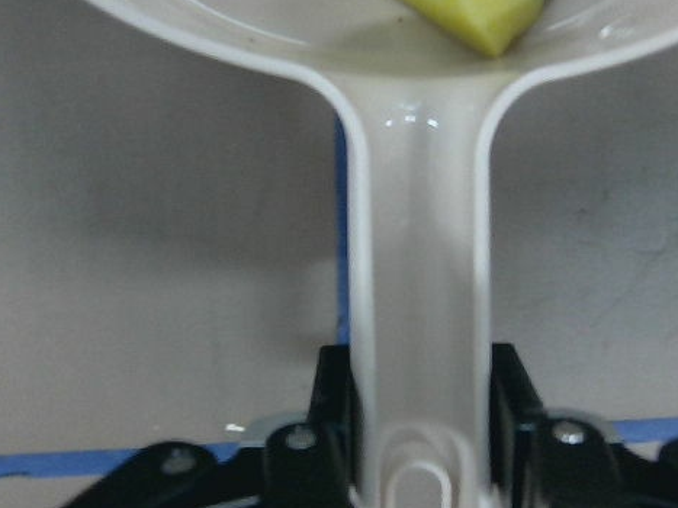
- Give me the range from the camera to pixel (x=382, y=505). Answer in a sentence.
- It's roughly 145 mm from the lens.
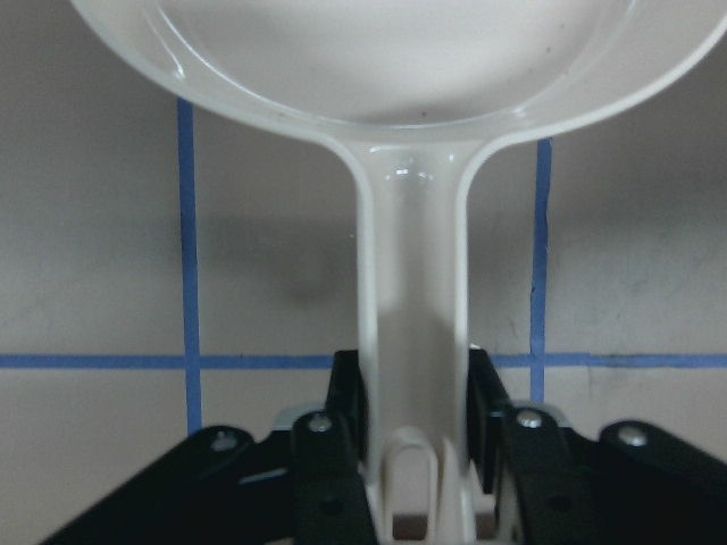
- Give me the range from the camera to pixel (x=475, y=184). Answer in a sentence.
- It's roughly 364 mm from the lens.
